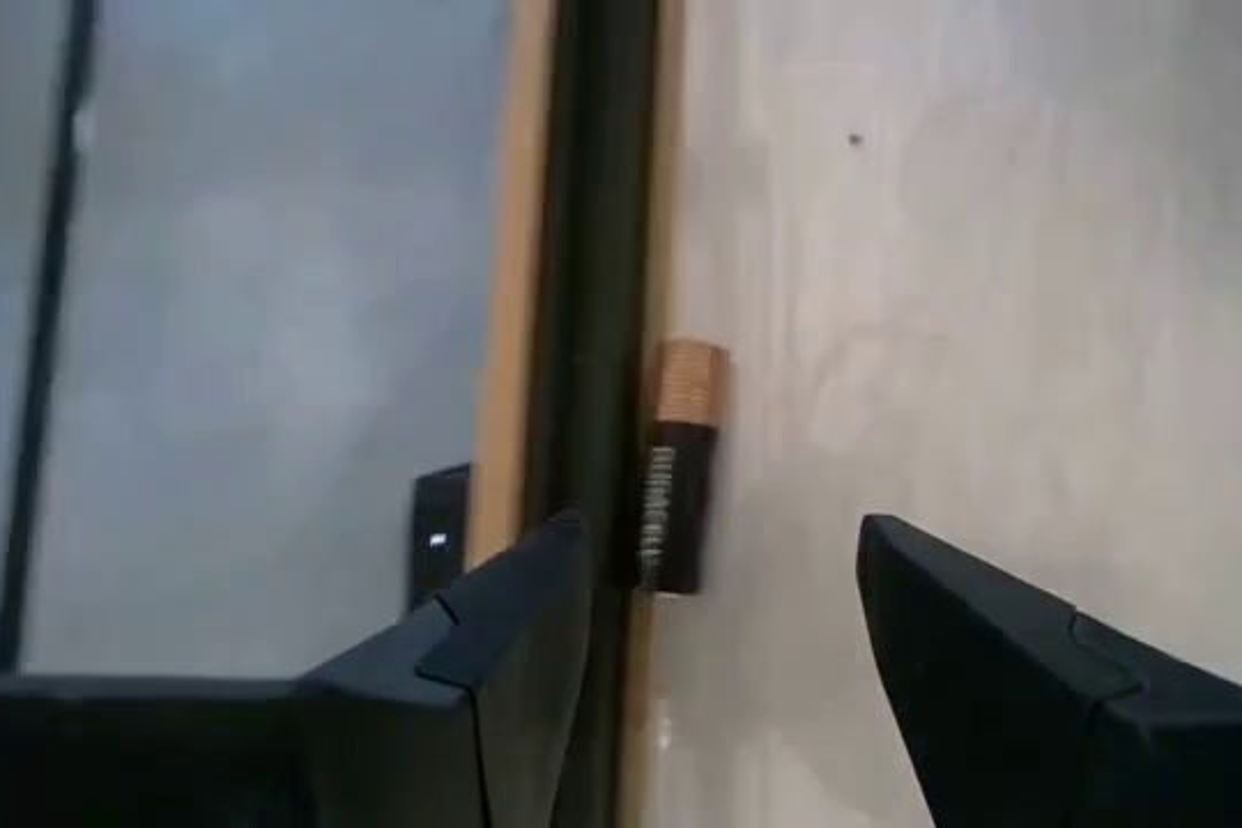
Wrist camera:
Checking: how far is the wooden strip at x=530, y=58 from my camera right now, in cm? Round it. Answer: The estimated depth of the wooden strip at x=530, y=58 from the camera is 15cm.
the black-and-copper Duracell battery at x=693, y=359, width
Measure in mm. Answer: The black-and-copper Duracell battery at x=693, y=359 is roughly 13mm across.
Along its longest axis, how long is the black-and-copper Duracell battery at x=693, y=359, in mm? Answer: The maximum extent of the black-and-copper Duracell battery at x=693, y=359 is roughly 48mm.
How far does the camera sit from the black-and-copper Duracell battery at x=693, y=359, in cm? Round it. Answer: Relative to the camera, the black-and-copper Duracell battery at x=693, y=359 sits at a depth of 14cm.
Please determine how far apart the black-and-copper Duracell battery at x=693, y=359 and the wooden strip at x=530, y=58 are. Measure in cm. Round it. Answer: The distance from the black-and-copper Duracell battery at x=693, y=359 to the wooden strip at x=530, y=58 is 7cm.
